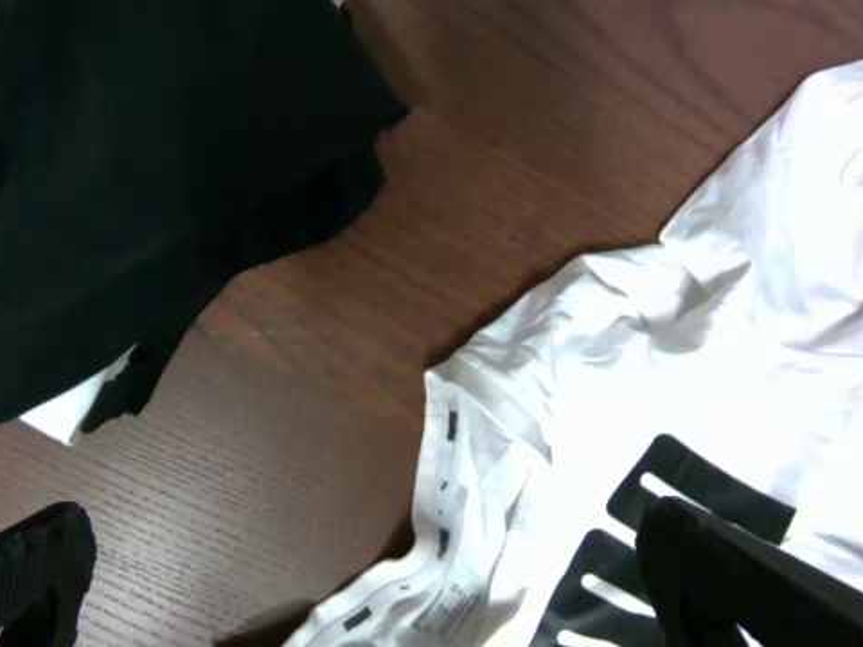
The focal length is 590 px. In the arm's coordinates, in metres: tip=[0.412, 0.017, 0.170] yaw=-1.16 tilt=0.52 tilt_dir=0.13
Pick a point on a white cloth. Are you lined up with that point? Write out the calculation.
White cloth: pixel (736, 338)
Spot straight below the gripper: (305, 410)
Error right in the picture ≈ 0.216 m
Error up in the picture ≈ 0.036 m
Picture right, in the arm's axes = (cos(yaw), sin(yaw)) = (cos(-1.16), sin(-1.16)) = (0.399, -0.917)
Picture up, in the arm's axes = (-sin(yaw), cos(yaw)) = (0.917, 0.399)
Move = error right × picture right + error up × picture up = 0.216 × (0.399, -0.917) + 0.036 × (0.917, 0.399) = (0.119, -0.184) m
New position = tip + move = (0.412, 0.017) + (0.119, -0.184) = (0.531, -0.167) m
Distance to move = √(0.119² + (-0.184)²) = 0.219 m
Lined up (within 0.02 m)? 0.219 ≥ 0.02, so no
